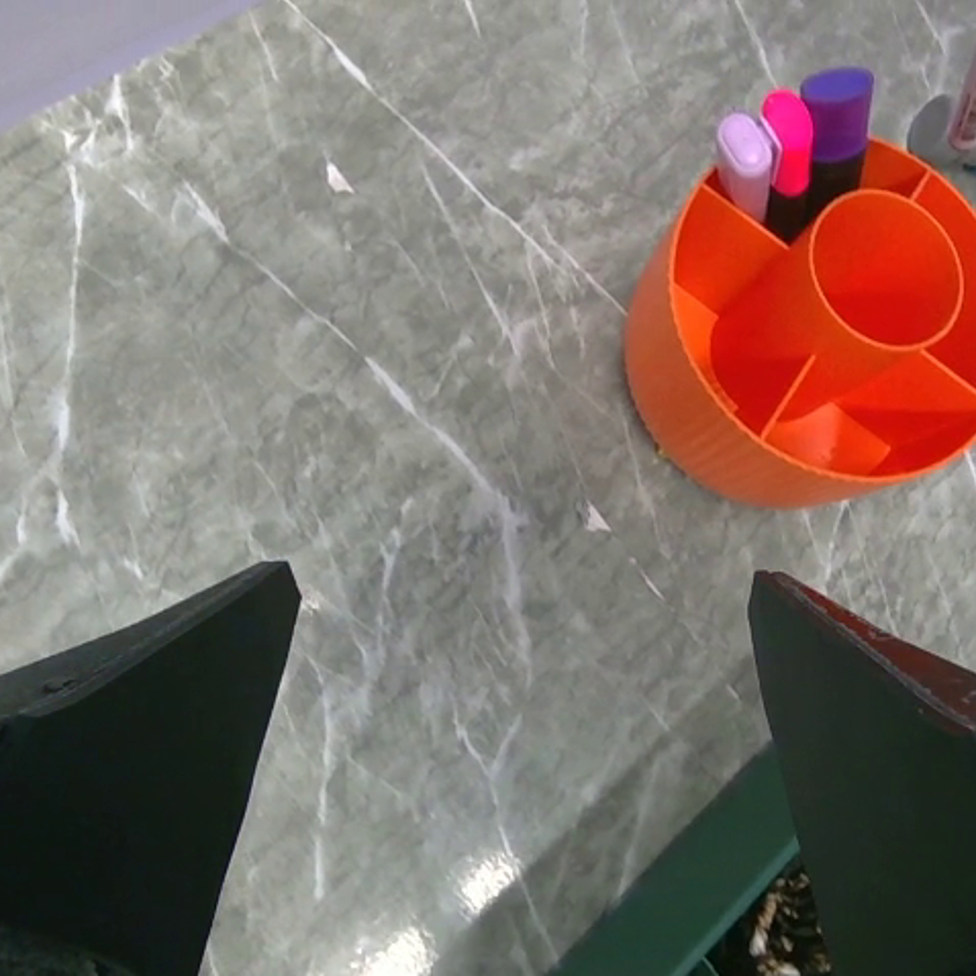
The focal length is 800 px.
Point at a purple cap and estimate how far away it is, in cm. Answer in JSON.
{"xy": [838, 92], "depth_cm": 28.9}
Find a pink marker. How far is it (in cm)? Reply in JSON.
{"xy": [785, 113], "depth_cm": 28.4}
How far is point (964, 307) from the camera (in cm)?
34.4
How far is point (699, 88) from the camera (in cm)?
41.9
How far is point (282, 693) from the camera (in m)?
0.332
